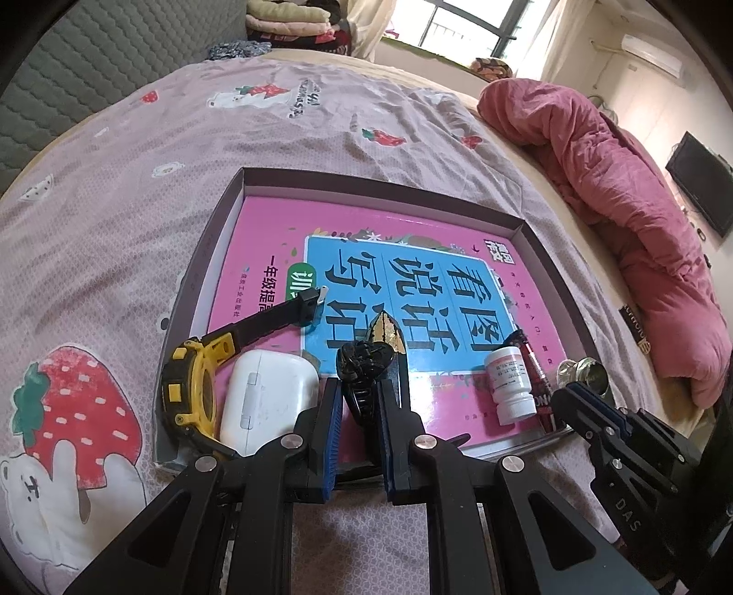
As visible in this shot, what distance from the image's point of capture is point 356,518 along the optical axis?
120mm

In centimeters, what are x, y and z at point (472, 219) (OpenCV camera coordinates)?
(11.8, -10.1, 27.3)

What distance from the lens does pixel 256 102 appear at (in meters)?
0.36

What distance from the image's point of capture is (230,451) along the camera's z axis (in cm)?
8.8

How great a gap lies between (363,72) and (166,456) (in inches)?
49.91

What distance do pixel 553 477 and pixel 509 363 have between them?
0.361ft

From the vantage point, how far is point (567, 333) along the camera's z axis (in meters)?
0.21

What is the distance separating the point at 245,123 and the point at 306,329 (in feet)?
1.10

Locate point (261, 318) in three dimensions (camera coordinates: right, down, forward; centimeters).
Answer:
(-5.2, 0.2, 14.1)

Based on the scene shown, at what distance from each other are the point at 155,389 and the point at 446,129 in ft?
2.13

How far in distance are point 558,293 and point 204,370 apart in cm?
29.3

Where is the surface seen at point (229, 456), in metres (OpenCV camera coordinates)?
(-0.049, 0.052, 0.087)

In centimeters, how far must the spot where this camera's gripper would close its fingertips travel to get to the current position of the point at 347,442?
3.1

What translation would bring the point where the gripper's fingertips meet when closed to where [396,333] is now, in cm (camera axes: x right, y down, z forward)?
(1.9, -2.4, 2.5)

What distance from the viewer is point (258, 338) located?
14.4cm

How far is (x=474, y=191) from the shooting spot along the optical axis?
0.36 m

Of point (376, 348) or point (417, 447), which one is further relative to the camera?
point (376, 348)

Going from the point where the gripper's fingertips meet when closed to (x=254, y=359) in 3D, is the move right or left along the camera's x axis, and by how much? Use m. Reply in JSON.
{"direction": "left", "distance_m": 0.051}

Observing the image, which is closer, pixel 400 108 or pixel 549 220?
pixel 549 220

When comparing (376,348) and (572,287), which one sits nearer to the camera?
(376,348)

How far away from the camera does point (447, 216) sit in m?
0.27

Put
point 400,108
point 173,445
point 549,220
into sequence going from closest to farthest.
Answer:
point 173,445
point 549,220
point 400,108

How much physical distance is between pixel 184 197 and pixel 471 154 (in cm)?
48.2

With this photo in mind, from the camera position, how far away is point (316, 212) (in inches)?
9.07

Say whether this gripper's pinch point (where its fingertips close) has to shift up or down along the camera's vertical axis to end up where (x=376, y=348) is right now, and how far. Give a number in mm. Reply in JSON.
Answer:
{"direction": "up", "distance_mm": 19}

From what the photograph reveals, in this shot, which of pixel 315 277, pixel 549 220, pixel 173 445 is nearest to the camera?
pixel 173 445

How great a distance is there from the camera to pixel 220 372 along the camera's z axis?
135 millimetres
